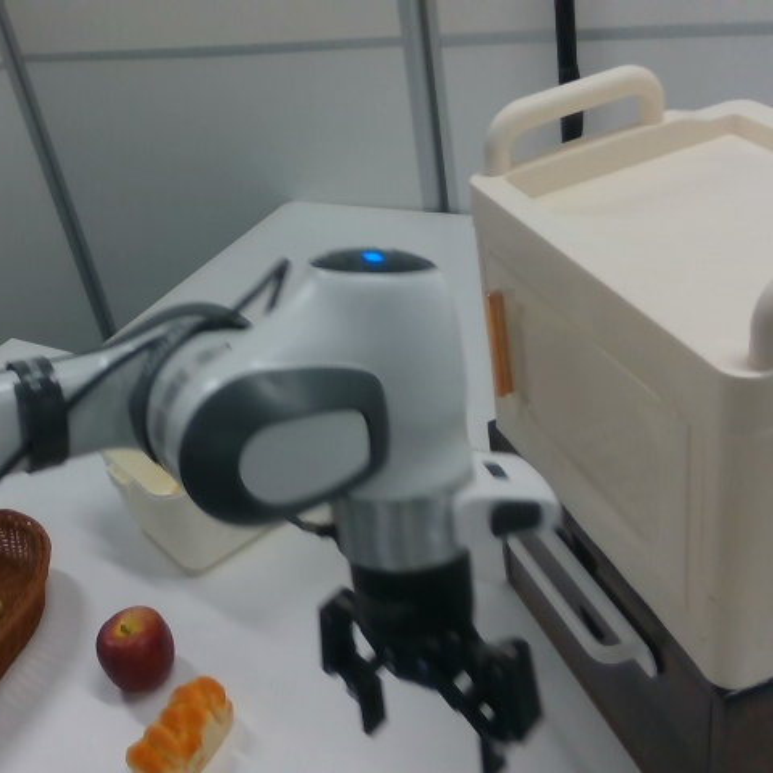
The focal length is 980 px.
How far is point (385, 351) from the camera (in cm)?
50.7
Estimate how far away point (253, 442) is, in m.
0.479
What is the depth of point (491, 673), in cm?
57.9
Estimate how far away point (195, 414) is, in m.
0.485
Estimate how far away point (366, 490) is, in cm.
54.2
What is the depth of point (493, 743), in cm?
60.1
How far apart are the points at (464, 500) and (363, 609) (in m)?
0.100
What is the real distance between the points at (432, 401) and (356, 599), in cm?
14.9
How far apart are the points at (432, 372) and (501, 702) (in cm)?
21.3
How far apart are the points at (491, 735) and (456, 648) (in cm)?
6.0
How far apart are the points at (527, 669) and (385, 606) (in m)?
0.095
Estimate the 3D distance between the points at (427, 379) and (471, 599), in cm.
15.9
